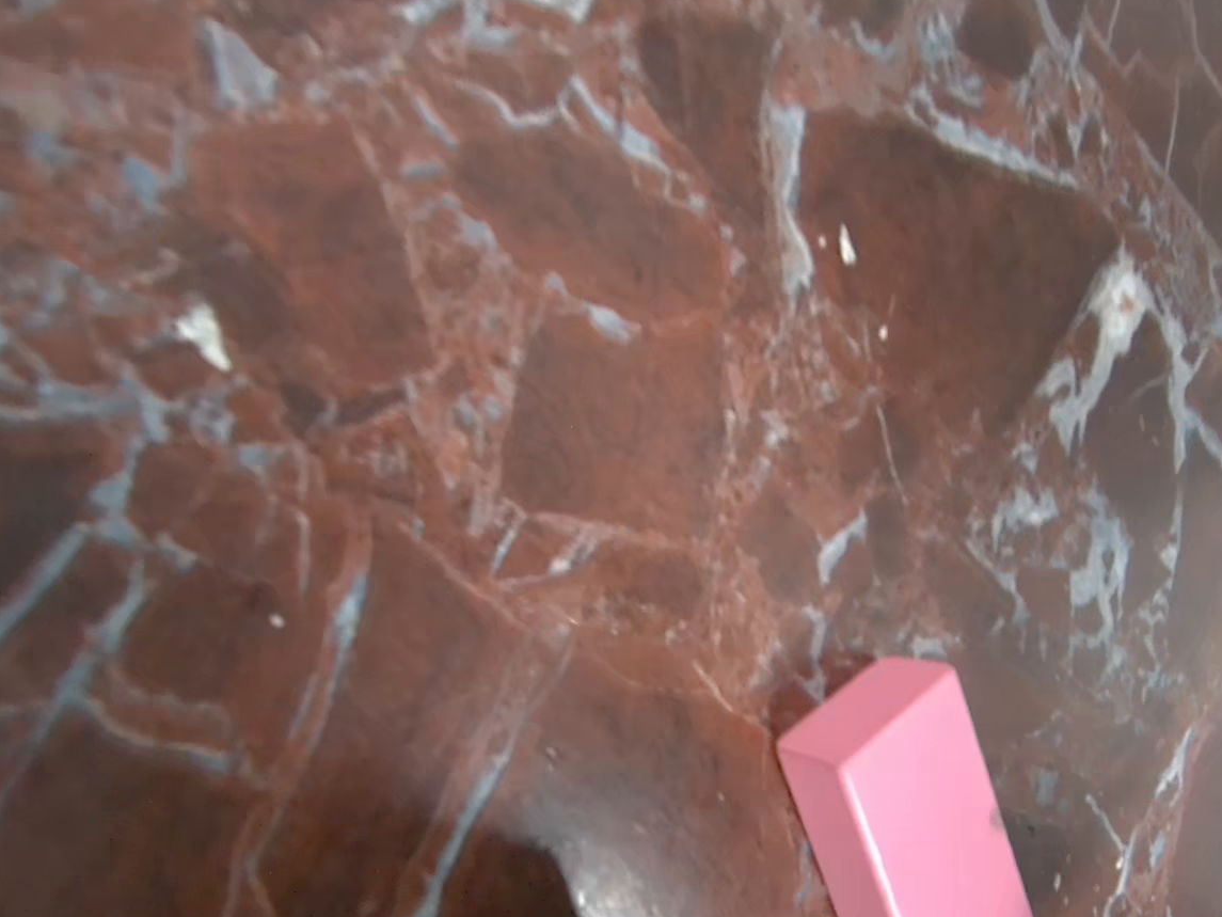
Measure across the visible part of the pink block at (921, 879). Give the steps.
Physical span: about 3.2 cm
Opposite edges: (835, 907), (1012, 851)
Span in the image = sqrt((1012 - 835)^2 + (907 - 851)^2) = 186 px
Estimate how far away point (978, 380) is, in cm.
14.2
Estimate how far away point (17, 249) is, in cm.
7.3
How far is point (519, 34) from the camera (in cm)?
9.8
